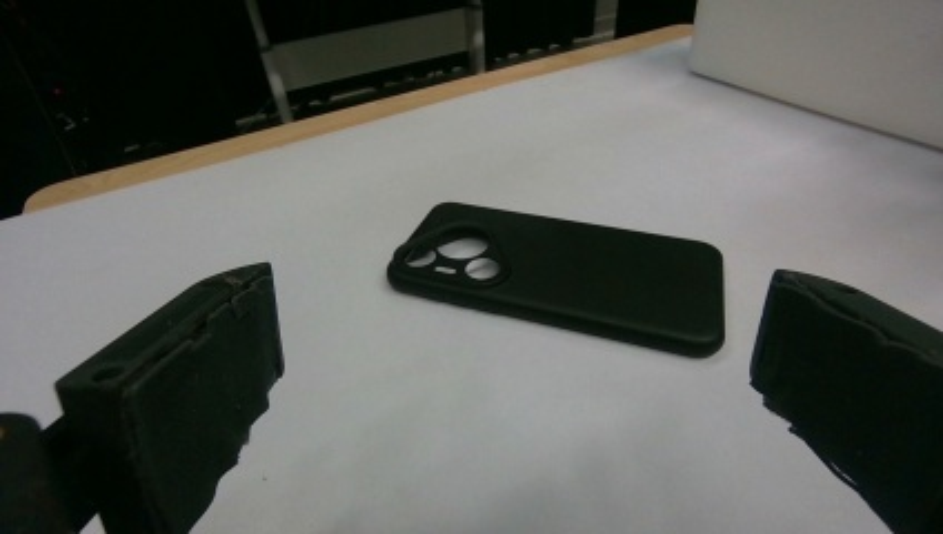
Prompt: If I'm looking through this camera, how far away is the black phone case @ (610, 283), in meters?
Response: 0.235 m

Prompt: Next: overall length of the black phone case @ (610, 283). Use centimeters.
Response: 15.8 cm

